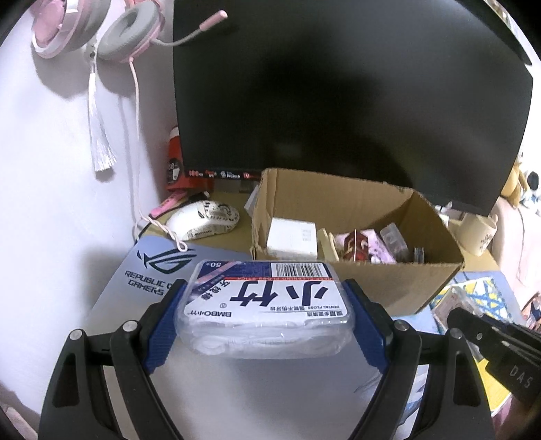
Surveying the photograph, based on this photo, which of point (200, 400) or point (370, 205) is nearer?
point (200, 400)

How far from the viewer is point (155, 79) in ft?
0.98

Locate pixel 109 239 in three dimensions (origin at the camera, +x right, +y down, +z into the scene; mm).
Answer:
(-249, 29, 262)

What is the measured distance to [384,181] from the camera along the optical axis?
266 mm

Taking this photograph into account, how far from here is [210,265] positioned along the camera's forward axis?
114mm

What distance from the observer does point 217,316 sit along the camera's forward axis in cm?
8.3

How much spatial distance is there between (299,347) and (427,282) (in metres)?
0.16

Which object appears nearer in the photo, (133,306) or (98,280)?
(133,306)

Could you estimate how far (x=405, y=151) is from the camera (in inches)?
9.19

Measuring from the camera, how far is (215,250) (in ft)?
0.96

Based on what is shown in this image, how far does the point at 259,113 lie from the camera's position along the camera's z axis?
222 millimetres

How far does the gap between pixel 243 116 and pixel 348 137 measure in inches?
4.99

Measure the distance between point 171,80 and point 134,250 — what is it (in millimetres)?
350

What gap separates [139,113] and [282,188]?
0.28 meters

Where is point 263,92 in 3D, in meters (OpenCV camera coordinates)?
(-0.007, -0.140, 0.205)

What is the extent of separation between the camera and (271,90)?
0.20 metres
